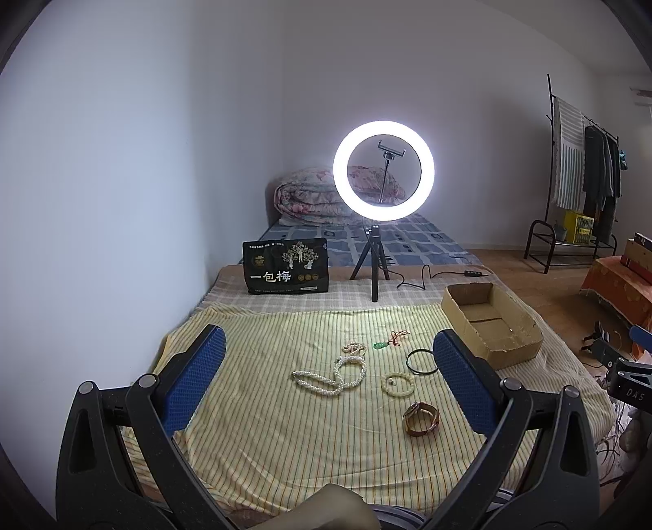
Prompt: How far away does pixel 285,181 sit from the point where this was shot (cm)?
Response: 132.4 cm.

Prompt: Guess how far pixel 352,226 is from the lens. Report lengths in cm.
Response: 140.6 cm.

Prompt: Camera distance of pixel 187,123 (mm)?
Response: 511 mm.

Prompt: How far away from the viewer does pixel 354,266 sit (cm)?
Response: 86.8 cm.

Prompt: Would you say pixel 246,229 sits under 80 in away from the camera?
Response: Yes.

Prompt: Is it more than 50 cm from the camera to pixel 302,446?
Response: No.

